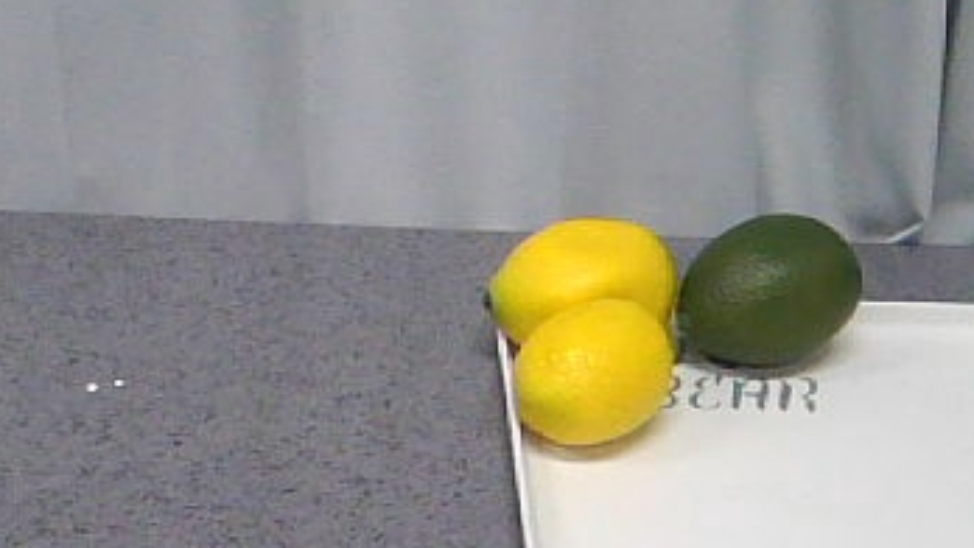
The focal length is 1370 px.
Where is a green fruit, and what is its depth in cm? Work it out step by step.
Pixel: (771, 292)
Opposite edges: (681, 289), (860, 289)
Span in the image = 860 - 681 = 179 px
Actual span ≈ 7.8 cm
Distance = focal length * actual span / span in the image = 1370 * 7.8 / 179 = 59.7 cm
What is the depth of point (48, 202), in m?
0.73
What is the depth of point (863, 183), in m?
0.75
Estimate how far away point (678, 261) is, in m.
0.74
